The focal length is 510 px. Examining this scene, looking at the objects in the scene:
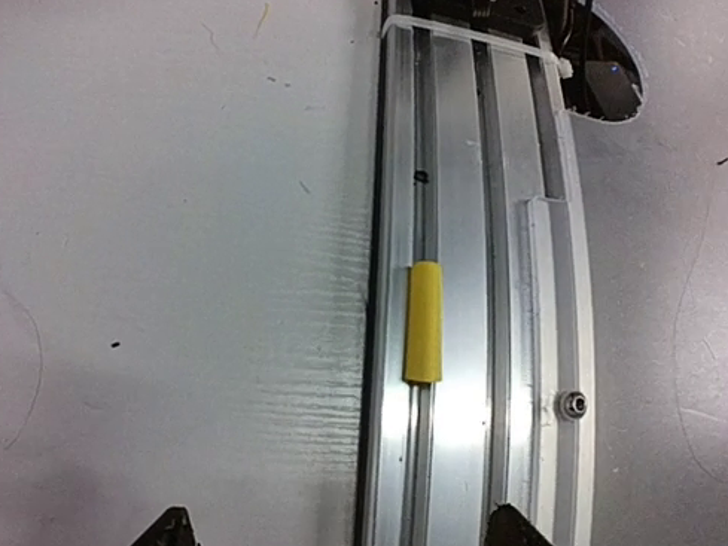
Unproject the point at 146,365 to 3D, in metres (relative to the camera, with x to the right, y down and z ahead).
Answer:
(-0.074, 0.032, 0.161)

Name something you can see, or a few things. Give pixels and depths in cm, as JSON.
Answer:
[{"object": "rail", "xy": [478, 222], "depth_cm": 19.4}, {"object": "cap", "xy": [422, 322], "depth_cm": 17.0}]

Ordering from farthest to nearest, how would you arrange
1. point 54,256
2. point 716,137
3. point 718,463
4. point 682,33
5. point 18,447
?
point 682,33 > point 716,137 > point 718,463 > point 54,256 > point 18,447

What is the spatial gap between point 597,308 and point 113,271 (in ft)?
0.62

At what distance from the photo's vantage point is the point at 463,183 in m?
0.20

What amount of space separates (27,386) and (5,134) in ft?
0.35

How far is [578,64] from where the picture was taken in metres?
0.24

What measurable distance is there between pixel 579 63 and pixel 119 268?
0.791 ft

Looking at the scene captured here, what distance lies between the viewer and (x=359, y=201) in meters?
0.20

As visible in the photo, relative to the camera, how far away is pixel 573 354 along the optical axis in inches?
7.22

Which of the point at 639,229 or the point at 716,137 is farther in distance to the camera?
the point at 716,137

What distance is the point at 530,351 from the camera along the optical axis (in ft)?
0.60

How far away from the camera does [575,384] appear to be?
7.06 inches

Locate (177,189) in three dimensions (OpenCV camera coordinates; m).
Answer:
(-0.070, -0.032, 0.182)

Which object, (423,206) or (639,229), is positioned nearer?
(423,206)

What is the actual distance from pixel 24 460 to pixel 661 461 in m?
0.25

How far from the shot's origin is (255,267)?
0.18 m

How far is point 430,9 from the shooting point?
222mm
